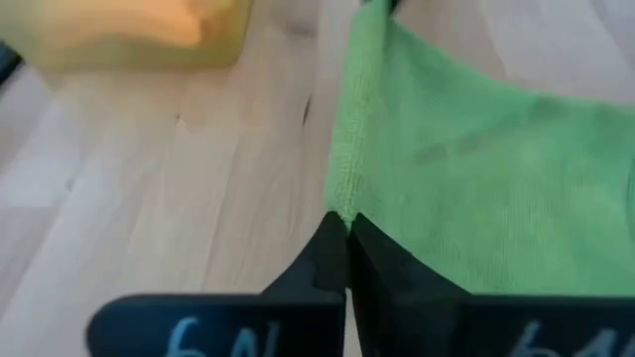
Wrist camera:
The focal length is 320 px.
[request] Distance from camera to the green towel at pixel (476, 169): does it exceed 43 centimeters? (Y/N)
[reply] N.
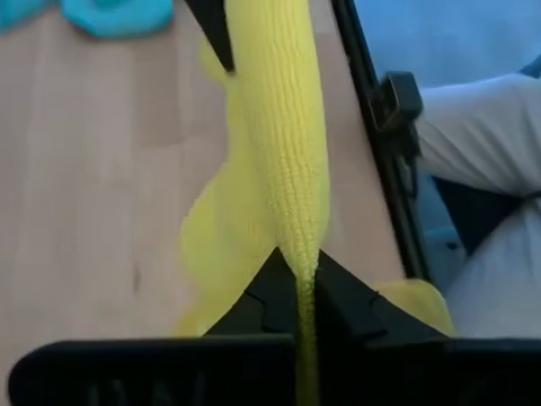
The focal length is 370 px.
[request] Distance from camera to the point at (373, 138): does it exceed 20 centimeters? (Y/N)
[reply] Y.
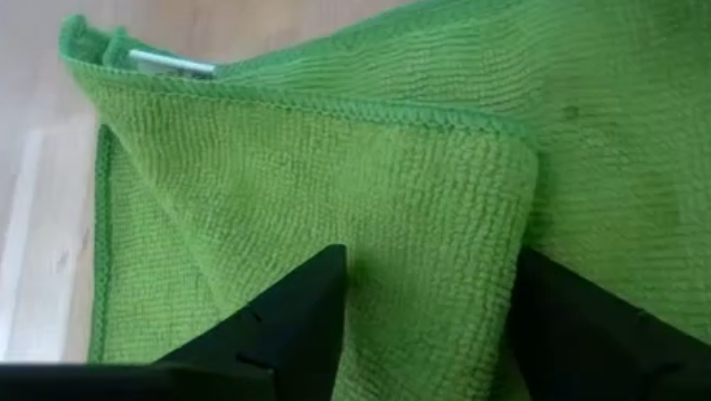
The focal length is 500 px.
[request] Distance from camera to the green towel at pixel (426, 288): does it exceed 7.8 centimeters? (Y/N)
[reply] Y.
